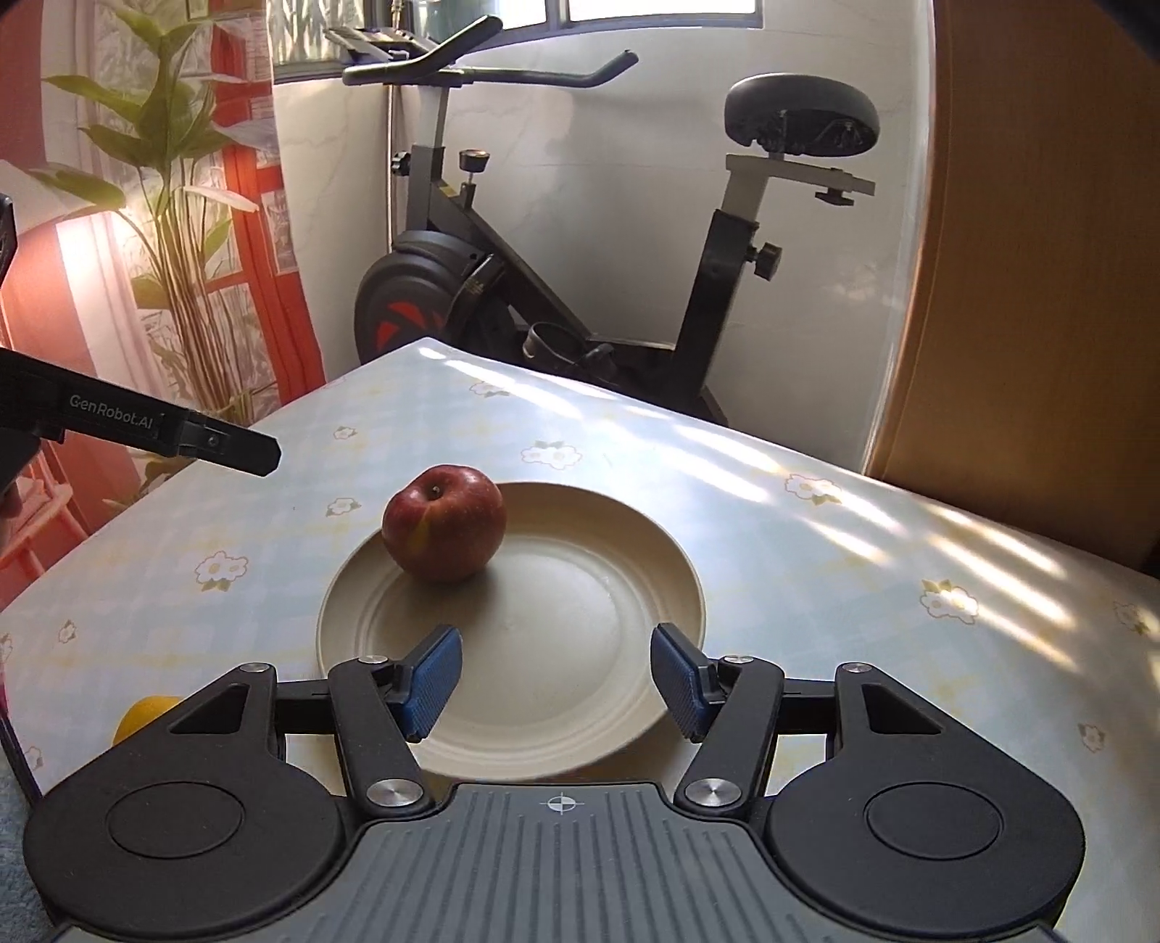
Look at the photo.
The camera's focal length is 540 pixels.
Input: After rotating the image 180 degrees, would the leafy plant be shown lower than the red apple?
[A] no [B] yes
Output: B
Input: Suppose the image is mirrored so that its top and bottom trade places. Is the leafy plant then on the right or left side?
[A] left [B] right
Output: A
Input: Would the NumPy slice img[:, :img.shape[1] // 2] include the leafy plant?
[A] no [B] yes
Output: B
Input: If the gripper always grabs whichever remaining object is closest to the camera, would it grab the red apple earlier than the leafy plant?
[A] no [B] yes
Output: B
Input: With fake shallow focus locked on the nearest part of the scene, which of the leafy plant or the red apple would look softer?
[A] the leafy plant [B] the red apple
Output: A
